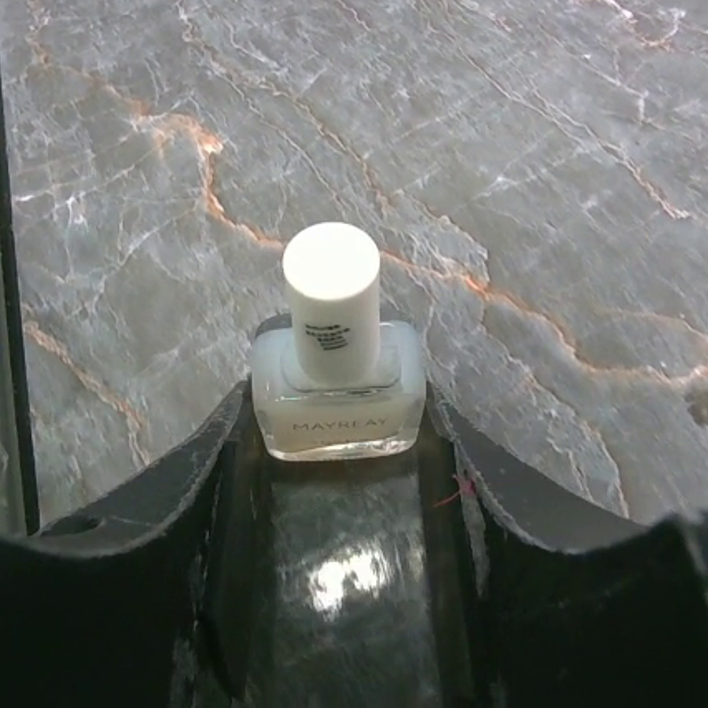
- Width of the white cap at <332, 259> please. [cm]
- 1.5 cm
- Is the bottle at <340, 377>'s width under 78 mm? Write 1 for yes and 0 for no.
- 1
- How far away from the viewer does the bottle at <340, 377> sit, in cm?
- 12.1 cm
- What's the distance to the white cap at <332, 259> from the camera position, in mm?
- 103 mm
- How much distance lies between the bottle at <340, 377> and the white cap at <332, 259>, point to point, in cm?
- 2.7 cm
